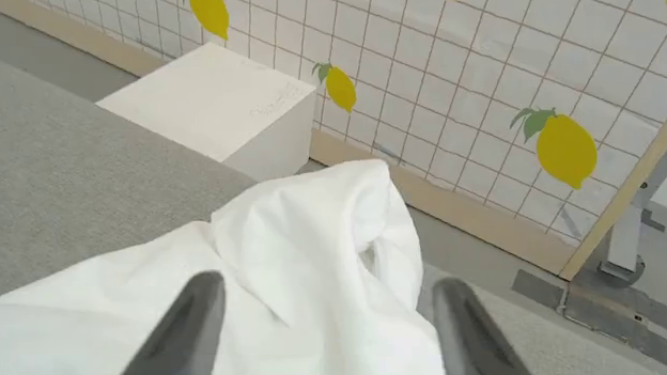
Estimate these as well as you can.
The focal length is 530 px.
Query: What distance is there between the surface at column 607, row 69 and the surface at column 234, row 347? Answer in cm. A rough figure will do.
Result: 60
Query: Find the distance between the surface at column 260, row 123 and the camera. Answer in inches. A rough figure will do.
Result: 30
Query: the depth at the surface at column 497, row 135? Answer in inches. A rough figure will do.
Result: 29
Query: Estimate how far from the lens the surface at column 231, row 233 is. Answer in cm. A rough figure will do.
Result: 23
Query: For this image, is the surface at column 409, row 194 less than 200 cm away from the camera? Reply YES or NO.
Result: YES.
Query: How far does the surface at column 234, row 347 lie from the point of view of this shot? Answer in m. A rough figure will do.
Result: 0.19
